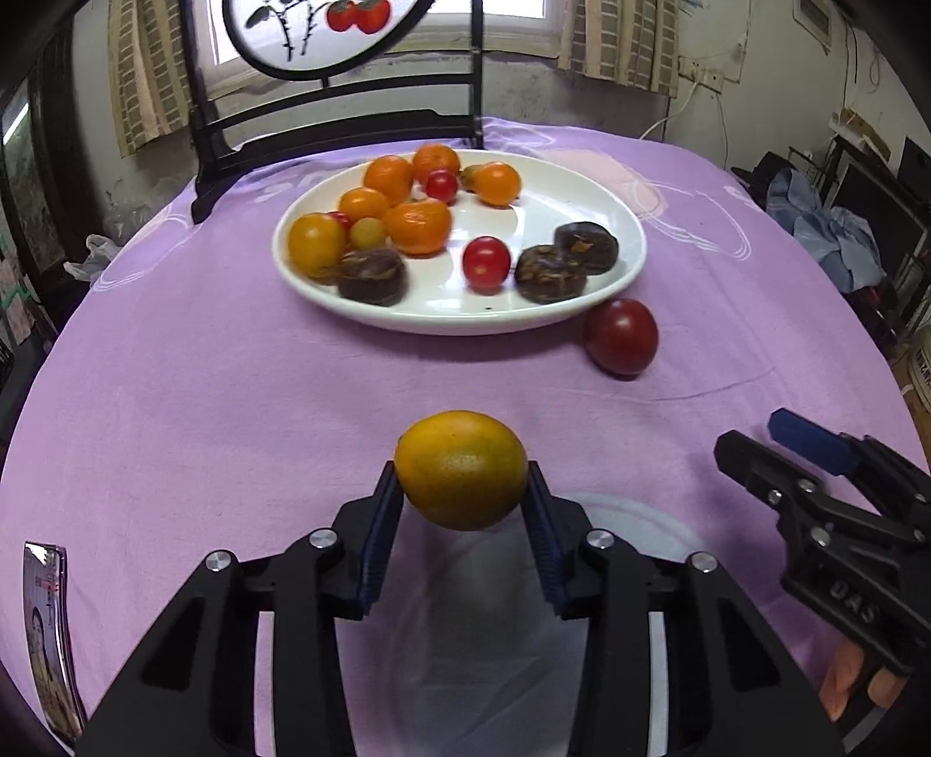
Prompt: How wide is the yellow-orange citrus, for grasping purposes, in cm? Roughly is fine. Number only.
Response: 4

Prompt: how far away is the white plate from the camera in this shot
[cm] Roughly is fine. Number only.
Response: 16

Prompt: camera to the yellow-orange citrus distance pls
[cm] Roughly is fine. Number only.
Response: 10

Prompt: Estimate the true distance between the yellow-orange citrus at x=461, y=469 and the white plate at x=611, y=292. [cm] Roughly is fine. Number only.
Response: 12

